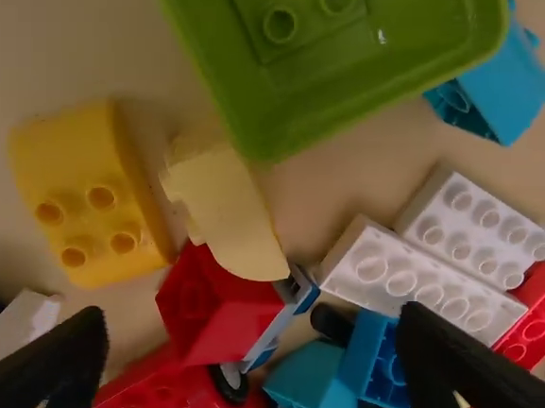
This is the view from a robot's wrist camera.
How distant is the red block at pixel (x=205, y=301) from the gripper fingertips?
Roughly 0.045m.
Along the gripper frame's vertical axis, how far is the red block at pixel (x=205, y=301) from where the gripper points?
Down by 0.024m.
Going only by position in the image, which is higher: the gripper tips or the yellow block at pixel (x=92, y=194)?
The yellow block at pixel (x=92, y=194).
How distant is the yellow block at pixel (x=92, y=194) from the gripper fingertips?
Roughly 0.066m.
